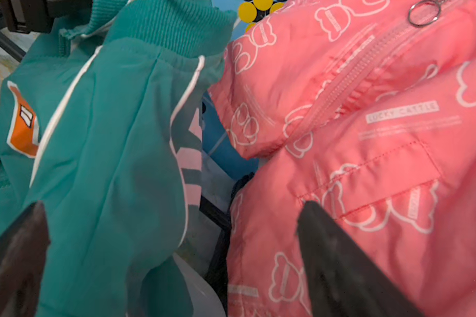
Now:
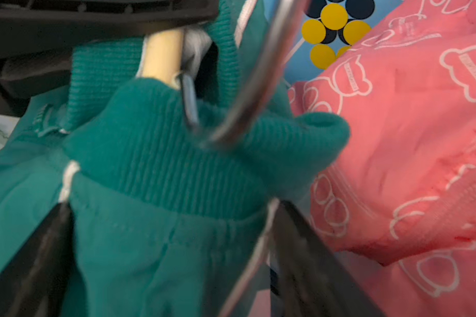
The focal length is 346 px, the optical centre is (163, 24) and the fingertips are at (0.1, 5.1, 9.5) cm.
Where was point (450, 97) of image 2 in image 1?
[320, 40]
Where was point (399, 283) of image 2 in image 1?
[283, 159]
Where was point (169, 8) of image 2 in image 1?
out of view
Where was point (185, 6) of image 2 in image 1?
out of view
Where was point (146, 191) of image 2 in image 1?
[145, 37]
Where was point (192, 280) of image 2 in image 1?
[168, 75]
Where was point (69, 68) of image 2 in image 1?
out of view
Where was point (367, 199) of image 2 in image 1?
[270, 113]
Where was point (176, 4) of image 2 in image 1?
out of view
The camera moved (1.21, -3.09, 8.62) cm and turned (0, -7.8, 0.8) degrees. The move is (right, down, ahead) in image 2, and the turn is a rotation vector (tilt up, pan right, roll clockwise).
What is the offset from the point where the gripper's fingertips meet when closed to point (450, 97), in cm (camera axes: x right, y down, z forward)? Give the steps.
Same point in image 1: (320, 40)
Lens distortion: small
With the camera's turn undone = (320, 40) rotated by (0, 7.8, -0.8) degrees = (381, 39)
Shift in x = 381 - 450 = -69 px
Pixels from centre = 381 - 163 = 218 px
Depth = (focal length * move right - pixels from centre * move ahead) / shift = (346 * 1.21 - 218 * 8.62) / (-69) = (418.66 - 1879.16) / (-69) = -1460.5 / (-69) = 21.2 cm
Right of the camera ~ 17.6 cm
Down from the camera ~ 4.2 cm
Offset = (right, down, depth) - fingertips = (17.6, 4.2, 21.2) - (0.1, 5.1, 9.5) = (17.5, -0.9, 11.7) cm
Between the fingers? no
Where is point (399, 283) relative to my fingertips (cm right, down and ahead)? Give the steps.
Same point in image 1: (283, 159)
Lens distortion: small
With the camera's turn undone = (283, 159) rotated by (0, 7.8, -0.8) degrees = (341, 165)
Shift in y = 165 - 283 = -118 px
Pixels from centre = 165 - 24 = 141 px
Depth = (focal length * move down - pixels from centre * move ahead) / shift = (346 * (-3.09) - 141 * 8.62) / (-118) = (-1069.14 - 1215.42) / (-118) = -2284.56 / (-118) = 19.4 cm
Right of the camera ~ 13.2 cm
Down from the camera ~ 13.6 cm
Offset = (right, down, depth) - fingertips = (13.2, 13.6, 19.4) - (0.1, 5.1, 9.5) = (13.1, 8.5, 9.9) cm
Between the fingers? no
